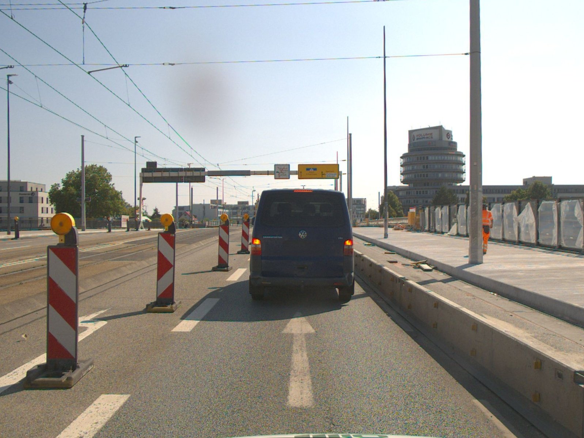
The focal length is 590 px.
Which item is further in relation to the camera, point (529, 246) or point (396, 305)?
point (529, 246)

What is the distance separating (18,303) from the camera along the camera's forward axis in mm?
9115

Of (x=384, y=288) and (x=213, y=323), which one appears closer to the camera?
(x=213, y=323)

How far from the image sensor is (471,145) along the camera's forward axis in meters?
17.1

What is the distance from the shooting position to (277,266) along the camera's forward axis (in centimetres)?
993

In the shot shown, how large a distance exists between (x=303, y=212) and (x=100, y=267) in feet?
23.1

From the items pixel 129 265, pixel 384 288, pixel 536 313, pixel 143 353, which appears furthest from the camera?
pixel 129 265

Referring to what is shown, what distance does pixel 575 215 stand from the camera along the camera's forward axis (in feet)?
66.9

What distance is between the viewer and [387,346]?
7.06 m

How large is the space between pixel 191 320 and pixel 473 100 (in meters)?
11.7

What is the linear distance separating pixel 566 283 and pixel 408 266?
297 inches

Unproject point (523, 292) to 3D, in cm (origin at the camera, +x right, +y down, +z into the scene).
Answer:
(455, 139, 1148)

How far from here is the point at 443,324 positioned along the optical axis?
7248 millimetres

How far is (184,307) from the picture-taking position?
982 cm

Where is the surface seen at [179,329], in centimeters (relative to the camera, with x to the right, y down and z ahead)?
(-151, 141, 797)

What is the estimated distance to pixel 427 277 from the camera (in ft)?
49.2

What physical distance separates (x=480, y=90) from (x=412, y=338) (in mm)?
11468

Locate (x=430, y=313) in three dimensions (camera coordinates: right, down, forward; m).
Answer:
(1.87, 1.21, 7.89)

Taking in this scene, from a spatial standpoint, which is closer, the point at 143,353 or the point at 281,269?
the point at 143,353

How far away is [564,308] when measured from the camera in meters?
9.81

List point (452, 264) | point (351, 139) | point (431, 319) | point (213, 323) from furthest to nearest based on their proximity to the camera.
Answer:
point (351, 139) → point (452, 264) → point (213, 323) → point (431, 319)

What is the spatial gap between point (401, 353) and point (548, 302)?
494 cm

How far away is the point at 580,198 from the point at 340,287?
13.6 metres
